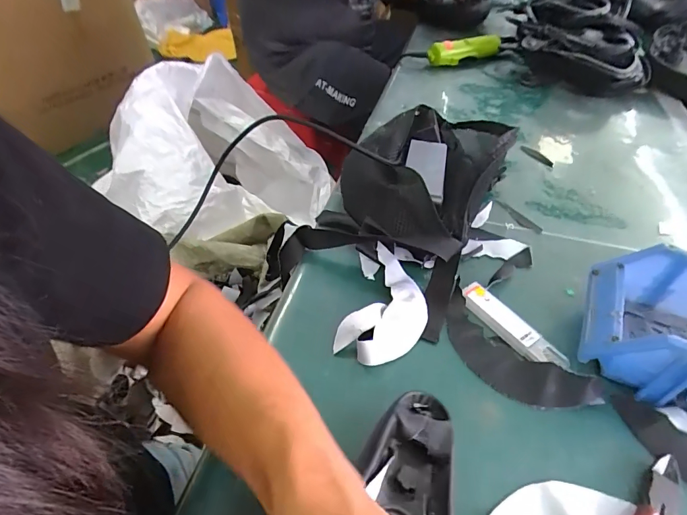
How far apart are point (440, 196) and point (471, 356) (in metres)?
0.174

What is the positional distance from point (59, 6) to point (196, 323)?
2279 mm

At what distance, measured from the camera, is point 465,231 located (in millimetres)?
401

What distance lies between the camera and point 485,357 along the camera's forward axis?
35.9cm

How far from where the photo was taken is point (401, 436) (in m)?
0.272

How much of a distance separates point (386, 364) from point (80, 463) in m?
0.241

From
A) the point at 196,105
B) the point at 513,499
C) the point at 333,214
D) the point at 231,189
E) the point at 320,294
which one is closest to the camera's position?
the point at 513,499

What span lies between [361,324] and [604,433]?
8.16 inches

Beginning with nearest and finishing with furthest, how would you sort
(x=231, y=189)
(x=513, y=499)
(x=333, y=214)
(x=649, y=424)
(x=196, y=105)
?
(x=513, y=499) < (x=649, y=424) < (x=333, y=214) < (x=231, y=189) < (x=196, y=105)

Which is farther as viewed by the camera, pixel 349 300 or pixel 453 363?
pixel 349 300

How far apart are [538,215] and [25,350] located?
1.717ft

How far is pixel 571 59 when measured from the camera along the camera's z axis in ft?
2.559

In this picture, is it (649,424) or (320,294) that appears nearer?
(649,424)

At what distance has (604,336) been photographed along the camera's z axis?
33.0 cm

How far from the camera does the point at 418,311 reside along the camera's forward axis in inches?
15.11

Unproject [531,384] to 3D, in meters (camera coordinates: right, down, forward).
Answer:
(0.158, 0.107, 0.341)

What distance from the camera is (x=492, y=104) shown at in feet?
2.552

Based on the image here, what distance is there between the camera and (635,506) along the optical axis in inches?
10.91

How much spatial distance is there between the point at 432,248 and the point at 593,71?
666 millimetres

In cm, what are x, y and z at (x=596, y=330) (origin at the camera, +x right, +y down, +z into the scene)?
(21.3, 6.2, 34.1)

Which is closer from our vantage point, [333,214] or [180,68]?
[333,214]

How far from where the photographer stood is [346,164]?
54.6 cm

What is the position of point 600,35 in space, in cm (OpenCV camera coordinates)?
(54.5, -46.9, 85.7)
